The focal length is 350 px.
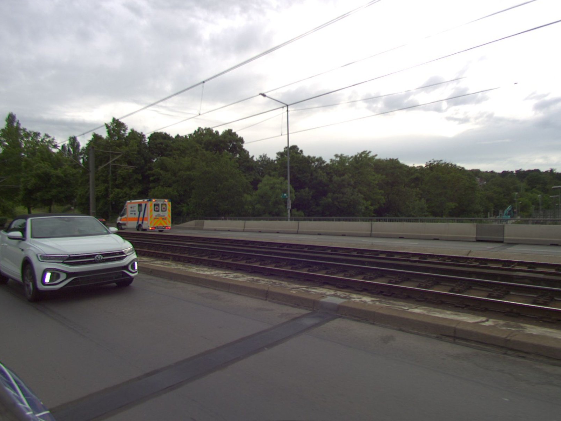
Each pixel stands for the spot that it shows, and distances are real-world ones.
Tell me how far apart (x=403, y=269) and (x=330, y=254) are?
3471 mm

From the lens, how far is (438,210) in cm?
7319

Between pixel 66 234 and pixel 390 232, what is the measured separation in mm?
17182

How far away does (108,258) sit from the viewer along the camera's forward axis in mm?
7878

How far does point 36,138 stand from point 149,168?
33250 millimetres

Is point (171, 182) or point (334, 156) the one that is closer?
point (171, 182)

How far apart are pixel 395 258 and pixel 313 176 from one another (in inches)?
1345

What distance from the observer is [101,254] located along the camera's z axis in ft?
25.3

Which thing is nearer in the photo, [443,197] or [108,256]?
[108,256]

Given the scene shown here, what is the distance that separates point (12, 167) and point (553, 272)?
2999 inches

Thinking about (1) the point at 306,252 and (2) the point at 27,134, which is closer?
(1) the point at 306,252

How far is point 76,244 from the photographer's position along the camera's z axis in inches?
292

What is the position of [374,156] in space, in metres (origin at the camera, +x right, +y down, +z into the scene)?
(14.54, -8.05, 53.16)

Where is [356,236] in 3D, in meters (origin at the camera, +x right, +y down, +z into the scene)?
(4.89, 1.64, 22.39)

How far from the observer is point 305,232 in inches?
997

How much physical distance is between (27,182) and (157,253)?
55.9 m

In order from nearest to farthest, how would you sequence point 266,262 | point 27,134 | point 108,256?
point 108,256
point 266,262
point 27,134

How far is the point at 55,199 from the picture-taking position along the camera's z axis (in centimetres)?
5718

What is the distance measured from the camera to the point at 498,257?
1050 centimetres

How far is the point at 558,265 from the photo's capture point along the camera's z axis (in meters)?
8.85

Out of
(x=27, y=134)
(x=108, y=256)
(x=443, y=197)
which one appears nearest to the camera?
(x=108, y=256)

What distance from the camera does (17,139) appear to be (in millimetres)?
65088

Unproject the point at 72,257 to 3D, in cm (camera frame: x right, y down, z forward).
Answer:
(-418, 92, 719)
